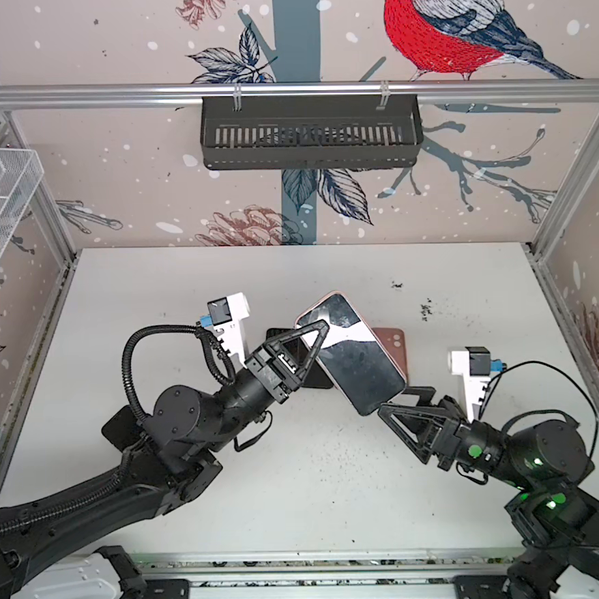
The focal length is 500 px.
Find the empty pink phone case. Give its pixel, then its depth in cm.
(391, 341), 107.1 cm
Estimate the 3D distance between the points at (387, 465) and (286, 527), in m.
0.212
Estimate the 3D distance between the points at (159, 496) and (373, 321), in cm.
68.4
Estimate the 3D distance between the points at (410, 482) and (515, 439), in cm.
34.6
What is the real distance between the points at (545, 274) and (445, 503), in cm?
70.1
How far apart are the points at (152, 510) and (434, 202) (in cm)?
96.1
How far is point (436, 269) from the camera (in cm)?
121.9
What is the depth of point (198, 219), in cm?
123.9
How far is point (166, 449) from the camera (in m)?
0.525
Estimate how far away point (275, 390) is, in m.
0.559
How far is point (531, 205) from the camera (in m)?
1.208
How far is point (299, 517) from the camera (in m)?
0.834
